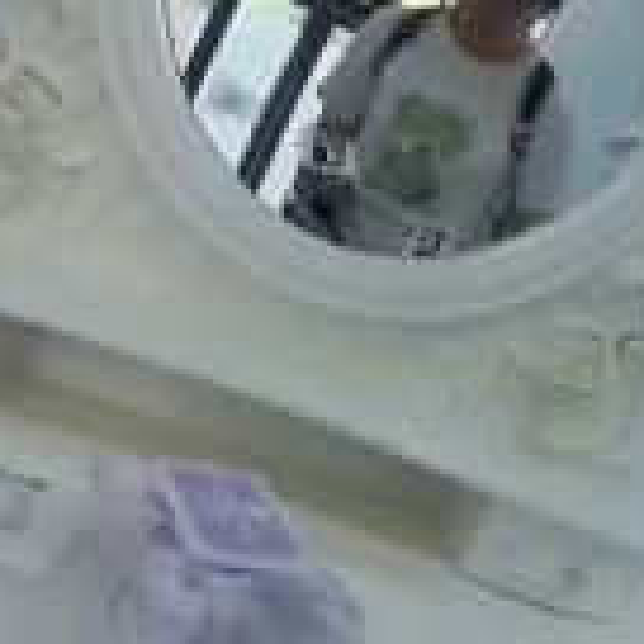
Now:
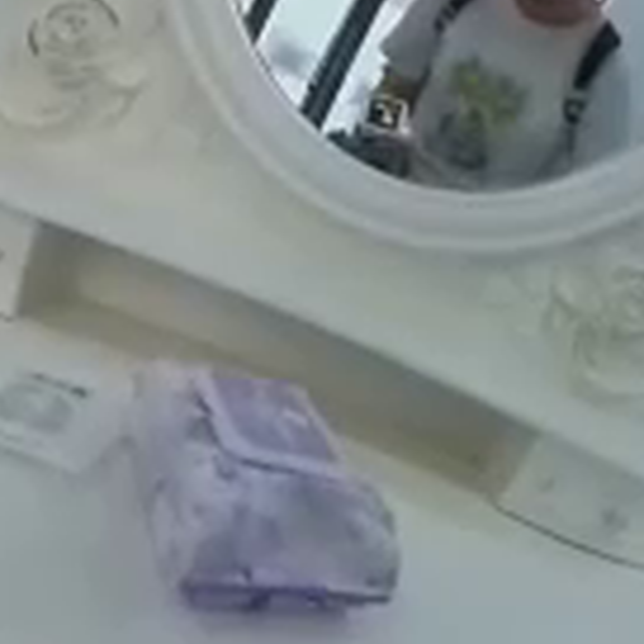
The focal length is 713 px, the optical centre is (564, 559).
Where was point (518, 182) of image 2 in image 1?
[466, 238]
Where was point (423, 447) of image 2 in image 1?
[382, 514]
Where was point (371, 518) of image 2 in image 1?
[337, 613]
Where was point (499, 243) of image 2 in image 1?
[449, 310]
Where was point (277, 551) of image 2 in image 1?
out of view
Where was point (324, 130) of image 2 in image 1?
[269, 195]
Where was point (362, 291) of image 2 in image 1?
[314, 362]
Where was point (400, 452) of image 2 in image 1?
[359, 522]
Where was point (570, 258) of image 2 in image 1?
[519, 320]
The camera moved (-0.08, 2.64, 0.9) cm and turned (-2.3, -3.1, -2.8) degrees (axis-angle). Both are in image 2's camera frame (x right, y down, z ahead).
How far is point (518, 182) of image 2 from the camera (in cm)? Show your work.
In image 1: (466, 238)
Lens distortion: too large to triangulate
Depth by eye ≈ 56.1 cm
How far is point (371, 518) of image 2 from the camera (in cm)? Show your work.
In image 1: (337, 613)
Lens distortion: small
Without the rotation = (337, 613) rotated by (2.3, 3.1, 2.8) degrees = (378, 574)
Shift in y = 574 - 518 = 56 px
Pixels from centre = 574 - 559 = 15 px
Depth = (focal length · move down - pixels from centre · move ahead) / shift = (713 · 2.64 - 15 · 0.9) / 56 = (1882.32 - 13.5) / 56 = 1868.82 / 56 = 33.4 cm
